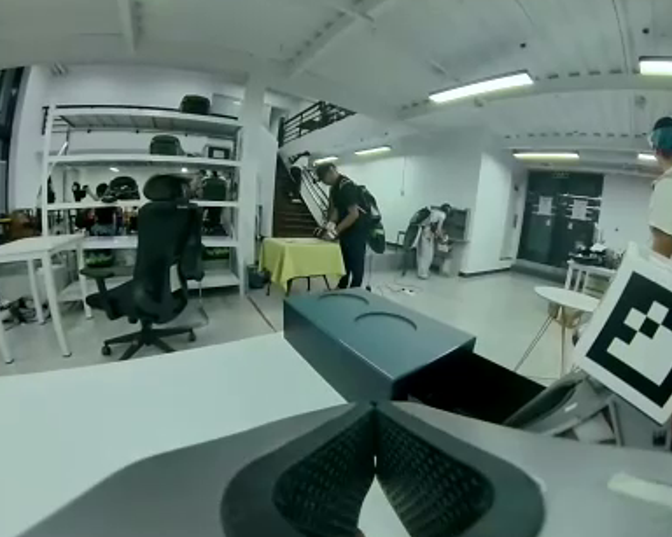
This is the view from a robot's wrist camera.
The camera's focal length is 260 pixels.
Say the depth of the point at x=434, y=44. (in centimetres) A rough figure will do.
217 centimetres.

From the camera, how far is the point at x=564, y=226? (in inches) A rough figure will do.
182 inches.

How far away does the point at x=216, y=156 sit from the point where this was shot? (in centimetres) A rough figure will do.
Depth: 269 centimetres.

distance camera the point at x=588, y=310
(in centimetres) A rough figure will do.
Its depth is about 101 centimetres.

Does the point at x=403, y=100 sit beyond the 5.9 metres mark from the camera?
nope

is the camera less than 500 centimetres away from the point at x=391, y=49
yep

